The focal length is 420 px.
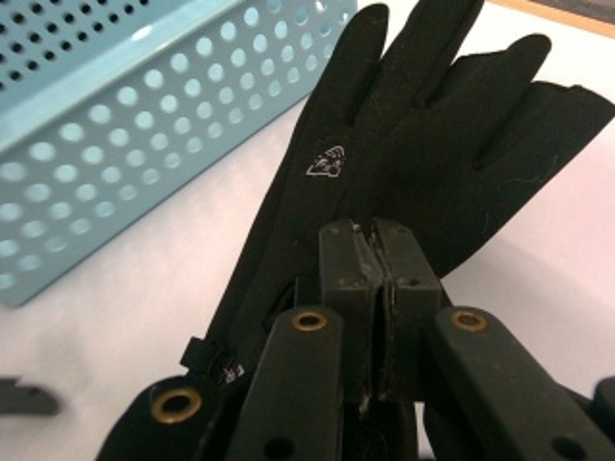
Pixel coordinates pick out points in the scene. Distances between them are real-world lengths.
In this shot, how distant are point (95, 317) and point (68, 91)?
0.215m

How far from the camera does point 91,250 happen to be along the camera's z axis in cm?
23.6

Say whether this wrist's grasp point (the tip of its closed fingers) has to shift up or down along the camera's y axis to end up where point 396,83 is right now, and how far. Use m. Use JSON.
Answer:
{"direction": "up", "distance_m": 0.048}

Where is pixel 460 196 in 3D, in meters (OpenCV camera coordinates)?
(0.045, -0.010, 0.120)

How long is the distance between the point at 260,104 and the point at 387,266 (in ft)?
0.617

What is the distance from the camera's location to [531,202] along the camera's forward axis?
19.7cm

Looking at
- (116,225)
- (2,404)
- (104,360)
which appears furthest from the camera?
(116,225)

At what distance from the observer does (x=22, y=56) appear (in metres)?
0.325

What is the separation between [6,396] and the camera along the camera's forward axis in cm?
17.4

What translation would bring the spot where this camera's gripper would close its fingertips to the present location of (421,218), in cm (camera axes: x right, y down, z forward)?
(2.1, -1.2, 1.3)

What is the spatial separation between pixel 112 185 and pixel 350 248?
0.171 m

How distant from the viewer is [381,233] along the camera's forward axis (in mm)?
99

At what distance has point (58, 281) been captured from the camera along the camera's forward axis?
23.4 centimetres

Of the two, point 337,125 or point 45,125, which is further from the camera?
point 45,125

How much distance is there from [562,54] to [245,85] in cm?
18.8

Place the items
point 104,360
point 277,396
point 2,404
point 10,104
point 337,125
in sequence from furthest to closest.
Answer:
point 10,104, point 104,360, point 2,404, point 337,125, point 277,396

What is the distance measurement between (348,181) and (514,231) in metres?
0.111

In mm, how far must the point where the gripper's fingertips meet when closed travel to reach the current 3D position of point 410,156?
35

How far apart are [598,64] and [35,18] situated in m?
0.385

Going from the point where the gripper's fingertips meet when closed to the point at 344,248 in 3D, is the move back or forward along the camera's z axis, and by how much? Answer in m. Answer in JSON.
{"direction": "back", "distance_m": 0.019}

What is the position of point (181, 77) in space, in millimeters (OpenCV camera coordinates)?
(-61, -74, 204)

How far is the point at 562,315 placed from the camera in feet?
0.547

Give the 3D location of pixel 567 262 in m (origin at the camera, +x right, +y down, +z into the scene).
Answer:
(0.115, 0.014, 0.178)

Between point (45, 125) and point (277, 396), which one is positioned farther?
point (45, 125)

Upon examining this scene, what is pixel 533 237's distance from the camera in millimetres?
188

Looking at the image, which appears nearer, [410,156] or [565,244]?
[410,156]

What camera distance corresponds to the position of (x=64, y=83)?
1.132ft
